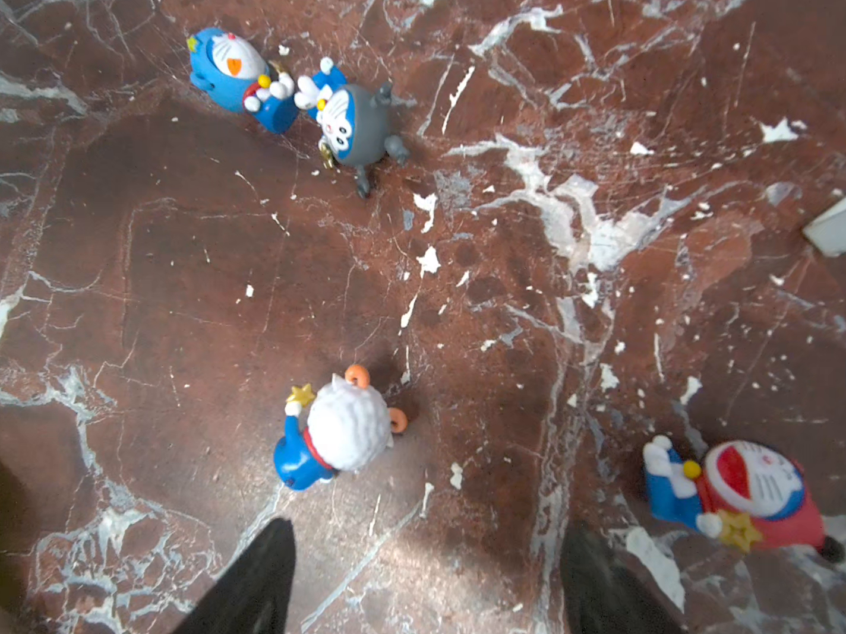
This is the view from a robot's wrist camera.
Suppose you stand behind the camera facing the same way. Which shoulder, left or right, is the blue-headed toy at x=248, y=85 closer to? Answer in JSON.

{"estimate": "left"}

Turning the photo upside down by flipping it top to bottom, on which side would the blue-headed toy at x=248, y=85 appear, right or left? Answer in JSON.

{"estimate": "left"}

